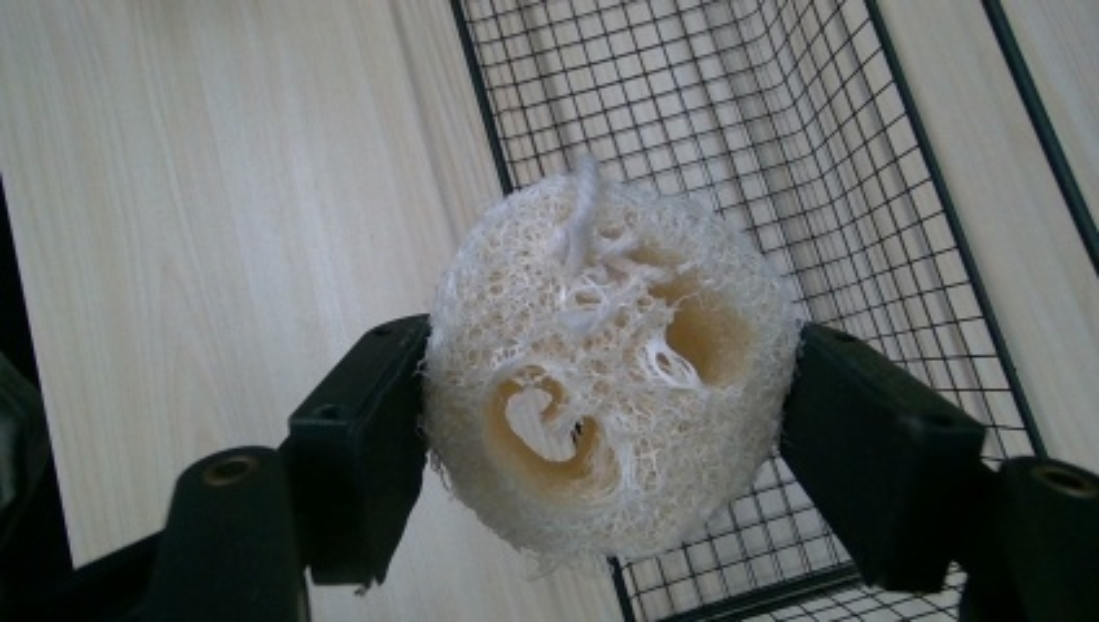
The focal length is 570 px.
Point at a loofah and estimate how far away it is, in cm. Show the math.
Location: (613, 345)
Edges: (517, 545), (688, 202)
Size in pixels = √((688 - 517)² + (545 - 202)²) = 383 px
True size ≈ 5.3 cm
Distance = focal length × true size / size in pixels = 570 × 5.3 / 383 = 7.9 cm
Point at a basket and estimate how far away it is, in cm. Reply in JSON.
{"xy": [734, 99], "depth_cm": 27.8}
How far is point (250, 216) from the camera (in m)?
0.276
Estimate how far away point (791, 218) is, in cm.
27.1
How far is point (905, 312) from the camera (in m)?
0.265
